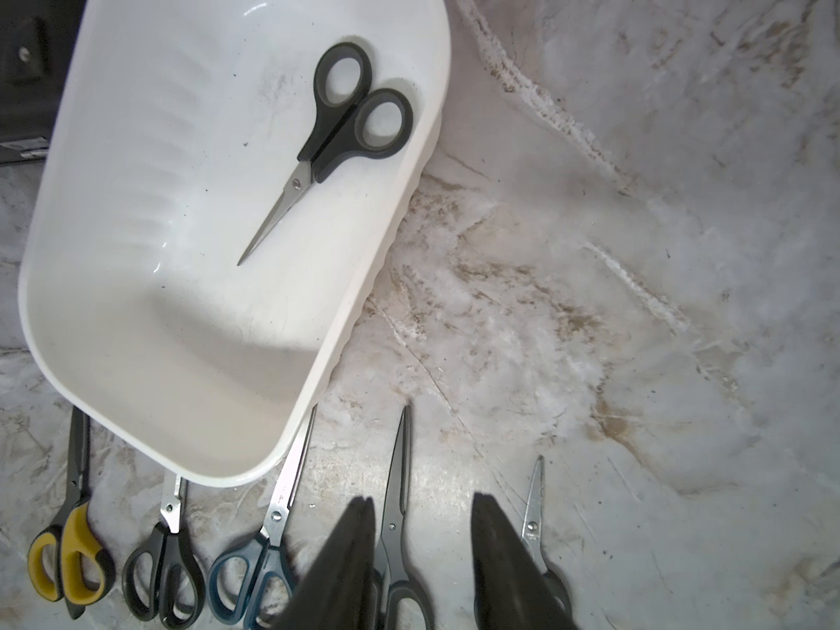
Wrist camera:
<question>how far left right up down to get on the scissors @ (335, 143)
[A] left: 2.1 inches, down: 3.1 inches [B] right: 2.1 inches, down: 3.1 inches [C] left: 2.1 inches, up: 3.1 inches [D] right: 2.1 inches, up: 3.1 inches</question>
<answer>[C] left: 2.1 inches, up: 3.1 inches</answer>
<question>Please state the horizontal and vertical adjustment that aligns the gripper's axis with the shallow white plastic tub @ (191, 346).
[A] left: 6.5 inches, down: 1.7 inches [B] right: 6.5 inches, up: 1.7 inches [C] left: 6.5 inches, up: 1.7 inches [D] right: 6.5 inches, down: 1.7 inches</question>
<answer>[A] left: 6.5 inches, down: 1.7 inches</answer>
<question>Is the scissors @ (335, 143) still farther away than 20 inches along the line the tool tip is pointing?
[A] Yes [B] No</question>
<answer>[B] No</answer>
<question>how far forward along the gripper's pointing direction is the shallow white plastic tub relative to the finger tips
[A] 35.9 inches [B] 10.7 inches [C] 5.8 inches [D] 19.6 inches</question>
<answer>[C] 5.8 inches</answer>
